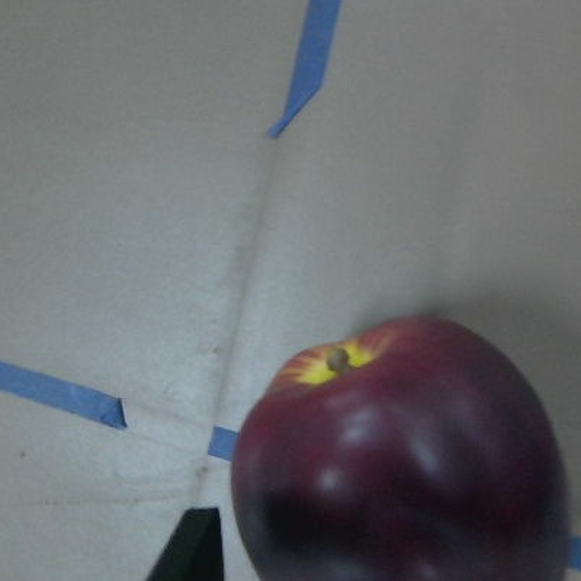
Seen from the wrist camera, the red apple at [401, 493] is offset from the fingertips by 0.2 inches to the left.
